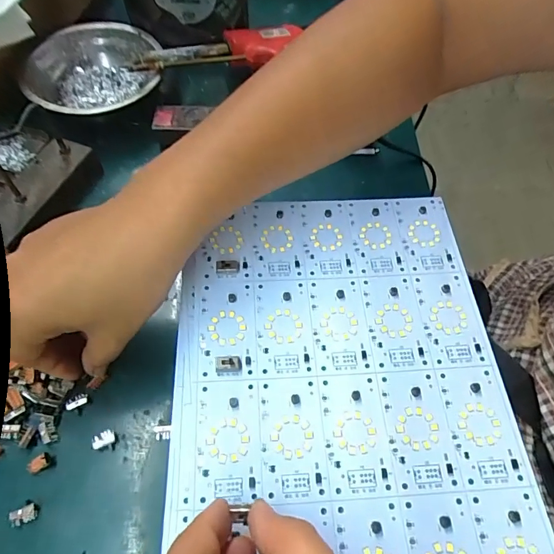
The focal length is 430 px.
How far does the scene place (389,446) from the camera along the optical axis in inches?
8.54

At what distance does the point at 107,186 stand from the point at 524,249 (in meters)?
1.48

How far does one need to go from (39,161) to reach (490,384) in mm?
367

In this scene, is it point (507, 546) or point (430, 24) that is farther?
point (430, 24)

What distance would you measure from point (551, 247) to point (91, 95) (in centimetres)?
152.2

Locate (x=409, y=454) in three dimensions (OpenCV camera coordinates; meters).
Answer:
(0.066, 0.088, 0.215)

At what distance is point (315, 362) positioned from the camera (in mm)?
238

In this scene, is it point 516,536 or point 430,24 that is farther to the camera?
point 430,24

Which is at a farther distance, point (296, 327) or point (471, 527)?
point (296, 327)

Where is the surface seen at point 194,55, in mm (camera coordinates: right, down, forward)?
(-76, -204, 399)

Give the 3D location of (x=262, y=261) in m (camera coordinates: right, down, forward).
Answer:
(-0.009, -0.009, 0.267)

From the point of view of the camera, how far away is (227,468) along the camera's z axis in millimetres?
210

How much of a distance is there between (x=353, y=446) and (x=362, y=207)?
15.3 centimetres

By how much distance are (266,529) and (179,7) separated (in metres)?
0.45

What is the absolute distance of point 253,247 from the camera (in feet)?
0.89

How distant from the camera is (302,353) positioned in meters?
0.24

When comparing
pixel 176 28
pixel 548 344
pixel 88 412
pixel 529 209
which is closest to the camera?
pixel 548 344

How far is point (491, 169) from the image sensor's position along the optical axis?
1343mm

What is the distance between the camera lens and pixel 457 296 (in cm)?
25.8

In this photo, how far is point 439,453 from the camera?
21.5cm

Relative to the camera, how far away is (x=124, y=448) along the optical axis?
0.887ft

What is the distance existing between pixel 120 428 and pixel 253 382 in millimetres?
106

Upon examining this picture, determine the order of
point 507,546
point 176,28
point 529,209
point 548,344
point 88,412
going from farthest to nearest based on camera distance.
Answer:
1. point 529,209
2. point 176,28
3. point 88,412
4. point 548,344
5. point 507,546
